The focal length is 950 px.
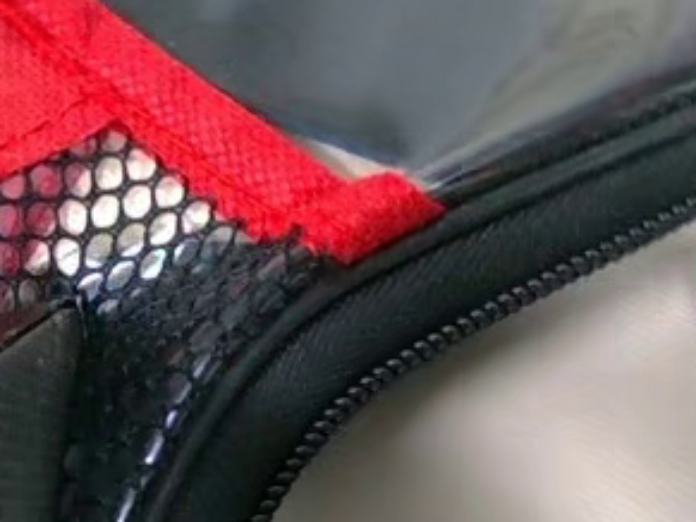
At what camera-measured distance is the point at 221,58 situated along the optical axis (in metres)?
0.112

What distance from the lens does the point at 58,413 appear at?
0.086 m

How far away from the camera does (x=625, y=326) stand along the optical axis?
11.1 centimetres

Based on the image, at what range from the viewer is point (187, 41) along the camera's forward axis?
0.112 meters

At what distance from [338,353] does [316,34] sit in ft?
0.129

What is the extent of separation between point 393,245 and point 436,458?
2.6 centimetres

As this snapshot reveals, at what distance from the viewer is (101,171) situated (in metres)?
0.104

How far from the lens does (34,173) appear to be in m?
0.104

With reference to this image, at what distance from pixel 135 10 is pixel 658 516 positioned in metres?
0.084

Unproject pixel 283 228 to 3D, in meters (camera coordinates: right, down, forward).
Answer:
(-0.007, -0.003, 0.098)

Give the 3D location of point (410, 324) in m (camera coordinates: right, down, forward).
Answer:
(0.007, 0.007, 0.106)

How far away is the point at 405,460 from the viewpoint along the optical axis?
107mm

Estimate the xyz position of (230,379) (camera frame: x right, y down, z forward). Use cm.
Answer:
(-1.2, 1.2, 9.6)

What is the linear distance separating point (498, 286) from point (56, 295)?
1.94 inches

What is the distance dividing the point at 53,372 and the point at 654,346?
6.7cm

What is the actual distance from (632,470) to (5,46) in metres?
0.088

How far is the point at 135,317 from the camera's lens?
0.099 m

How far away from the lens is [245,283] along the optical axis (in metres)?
0.098
